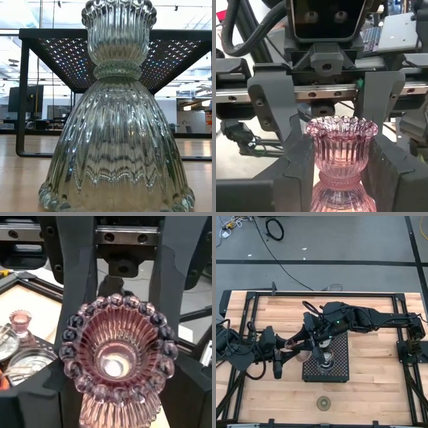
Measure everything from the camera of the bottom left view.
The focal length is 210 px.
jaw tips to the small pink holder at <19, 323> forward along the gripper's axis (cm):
21.9
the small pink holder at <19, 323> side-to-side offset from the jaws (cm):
14.5 left
